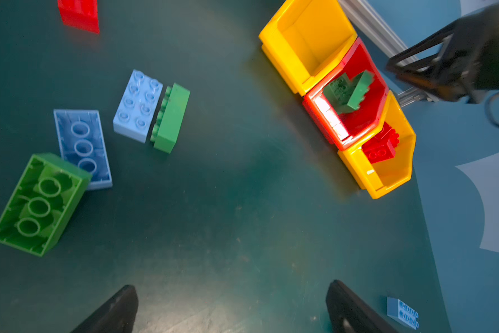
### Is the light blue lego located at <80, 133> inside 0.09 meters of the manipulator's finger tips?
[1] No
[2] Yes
[1]

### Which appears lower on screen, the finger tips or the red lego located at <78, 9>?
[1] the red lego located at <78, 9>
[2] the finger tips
[2]

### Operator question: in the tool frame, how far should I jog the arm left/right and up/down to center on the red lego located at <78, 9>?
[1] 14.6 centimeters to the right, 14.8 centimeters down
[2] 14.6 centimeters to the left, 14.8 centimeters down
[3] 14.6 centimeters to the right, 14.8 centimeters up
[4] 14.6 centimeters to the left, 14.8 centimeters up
[4]

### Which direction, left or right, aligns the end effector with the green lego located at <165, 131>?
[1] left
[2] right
[1]

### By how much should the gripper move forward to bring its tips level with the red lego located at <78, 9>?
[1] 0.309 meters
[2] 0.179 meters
[2]

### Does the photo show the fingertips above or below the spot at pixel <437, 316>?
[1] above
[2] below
[1]

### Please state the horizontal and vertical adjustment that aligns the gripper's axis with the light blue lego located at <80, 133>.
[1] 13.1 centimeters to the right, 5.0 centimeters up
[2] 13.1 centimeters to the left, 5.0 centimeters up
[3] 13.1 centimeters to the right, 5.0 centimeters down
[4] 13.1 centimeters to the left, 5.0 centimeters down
[2]

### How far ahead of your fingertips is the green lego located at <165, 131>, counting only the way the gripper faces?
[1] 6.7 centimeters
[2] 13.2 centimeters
[2]

